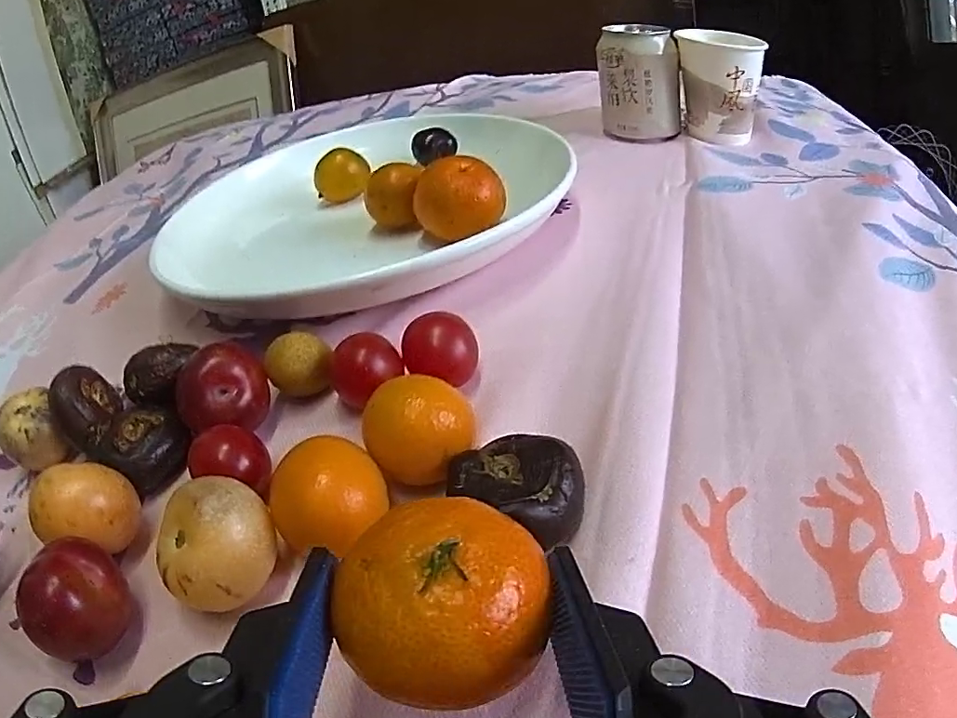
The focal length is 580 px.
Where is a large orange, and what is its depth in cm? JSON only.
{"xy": [442, 591], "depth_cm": 9.6}
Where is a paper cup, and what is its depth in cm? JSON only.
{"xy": [721, 62], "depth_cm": 31.4}
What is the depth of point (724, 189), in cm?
30.0
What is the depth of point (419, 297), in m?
0.270
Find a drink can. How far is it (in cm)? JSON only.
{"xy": [638, 58], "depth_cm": 34.1}
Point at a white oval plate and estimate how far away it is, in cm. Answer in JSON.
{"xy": [251, 246], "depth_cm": 33.9}
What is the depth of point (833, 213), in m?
0.256
